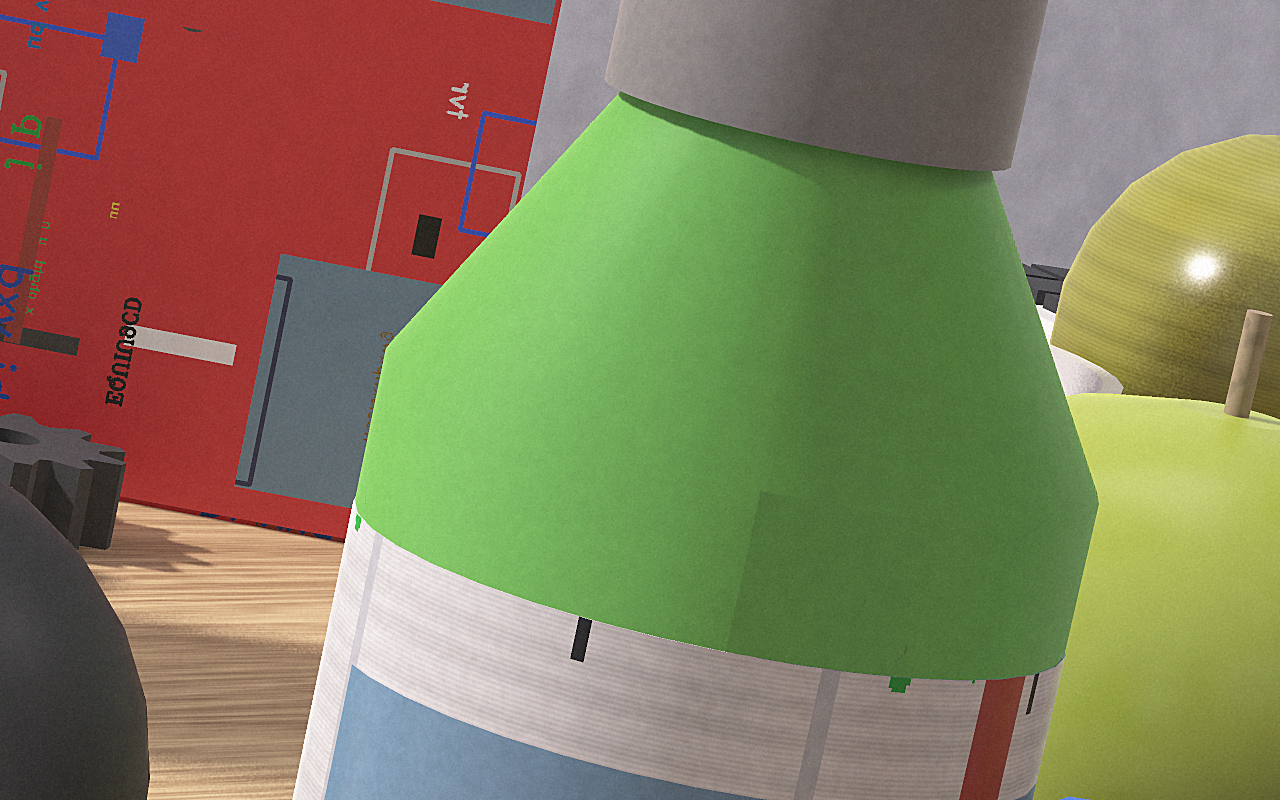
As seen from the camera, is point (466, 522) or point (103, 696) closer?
point (466, 522)

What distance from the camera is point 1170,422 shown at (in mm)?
474

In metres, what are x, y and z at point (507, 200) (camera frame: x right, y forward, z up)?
(-0.018, 0.682, 0.027)

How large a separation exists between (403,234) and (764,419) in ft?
1.131

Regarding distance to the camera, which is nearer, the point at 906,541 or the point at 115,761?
the point at 906,541

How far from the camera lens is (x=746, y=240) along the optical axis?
34.5 cm

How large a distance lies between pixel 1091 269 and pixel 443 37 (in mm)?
148

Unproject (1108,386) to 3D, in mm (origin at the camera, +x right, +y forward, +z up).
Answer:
(70, 750, 2)

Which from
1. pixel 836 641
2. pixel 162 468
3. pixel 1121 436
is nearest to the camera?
pixel 836 641

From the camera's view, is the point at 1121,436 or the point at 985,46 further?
the point at 1121,436

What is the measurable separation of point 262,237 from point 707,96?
33.7 cm

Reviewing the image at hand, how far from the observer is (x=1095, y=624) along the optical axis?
45.3 centimetres

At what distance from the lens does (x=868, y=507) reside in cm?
34.0

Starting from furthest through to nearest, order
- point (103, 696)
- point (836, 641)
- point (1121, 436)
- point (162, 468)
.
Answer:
point (162, 468), point (1121, 436), point (103, 696), point (836, 641)

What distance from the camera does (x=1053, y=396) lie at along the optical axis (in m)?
0.357

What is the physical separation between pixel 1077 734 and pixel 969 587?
0.354 feet

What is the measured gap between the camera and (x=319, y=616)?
64.1cm

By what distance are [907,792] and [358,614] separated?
1.63 inches

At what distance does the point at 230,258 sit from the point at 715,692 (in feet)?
1.140

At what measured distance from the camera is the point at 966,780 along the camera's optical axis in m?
0.350

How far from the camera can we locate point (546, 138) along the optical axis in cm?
493.2

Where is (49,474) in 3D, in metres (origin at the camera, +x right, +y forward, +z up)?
(-0.076, 0.645, -0.010)

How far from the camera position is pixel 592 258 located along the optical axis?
34.8 cm
